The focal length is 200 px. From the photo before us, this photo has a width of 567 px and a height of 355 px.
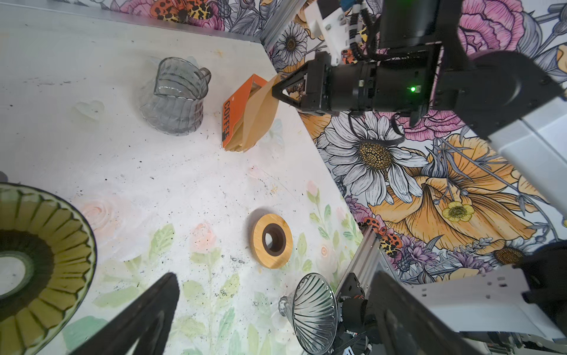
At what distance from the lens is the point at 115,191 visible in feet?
0.961

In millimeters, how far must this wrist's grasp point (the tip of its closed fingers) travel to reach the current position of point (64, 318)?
128

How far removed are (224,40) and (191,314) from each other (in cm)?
61.1

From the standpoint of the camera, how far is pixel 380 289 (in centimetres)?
9.2

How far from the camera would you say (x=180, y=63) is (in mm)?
331

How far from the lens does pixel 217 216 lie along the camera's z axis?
376 millimetres

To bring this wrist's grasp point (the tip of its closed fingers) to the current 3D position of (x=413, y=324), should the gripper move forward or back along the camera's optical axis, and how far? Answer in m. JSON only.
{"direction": "back", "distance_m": 0.024}

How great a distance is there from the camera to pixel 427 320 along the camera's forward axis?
6.5 cm

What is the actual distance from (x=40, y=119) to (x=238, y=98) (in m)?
0.293

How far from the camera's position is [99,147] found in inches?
11.82

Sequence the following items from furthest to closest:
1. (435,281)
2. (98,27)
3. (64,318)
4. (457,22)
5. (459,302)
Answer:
(435,281), (98,27), (459,302), (457,22), (64,318)

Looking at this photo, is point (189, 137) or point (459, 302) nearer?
point (459, 302)

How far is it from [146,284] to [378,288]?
1.018ft

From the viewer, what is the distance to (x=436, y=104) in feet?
0.671

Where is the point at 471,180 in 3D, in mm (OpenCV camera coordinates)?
(496, 24, 505)

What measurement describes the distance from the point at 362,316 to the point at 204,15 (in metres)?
0.777

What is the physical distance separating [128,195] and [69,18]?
304mm

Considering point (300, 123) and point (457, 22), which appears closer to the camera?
point (457, 22)

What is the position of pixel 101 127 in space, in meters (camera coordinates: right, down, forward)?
(-0.272, -0.062, 0.310)

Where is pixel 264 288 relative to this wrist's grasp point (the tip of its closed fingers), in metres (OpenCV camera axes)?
(-0.022, 0.161, 0.291)

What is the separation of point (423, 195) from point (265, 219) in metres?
0.484

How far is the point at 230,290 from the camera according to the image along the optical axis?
0.345 metres

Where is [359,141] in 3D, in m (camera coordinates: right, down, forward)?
(0.270, -0.088, 0.648)

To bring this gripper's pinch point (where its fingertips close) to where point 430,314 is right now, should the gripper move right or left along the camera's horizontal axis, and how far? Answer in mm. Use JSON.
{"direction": "right", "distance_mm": 53}

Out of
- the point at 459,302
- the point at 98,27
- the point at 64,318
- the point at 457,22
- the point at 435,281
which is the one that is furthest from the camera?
the point at 435,281

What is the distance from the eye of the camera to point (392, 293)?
0.268ft

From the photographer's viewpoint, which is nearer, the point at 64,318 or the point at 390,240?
the point at 64,318
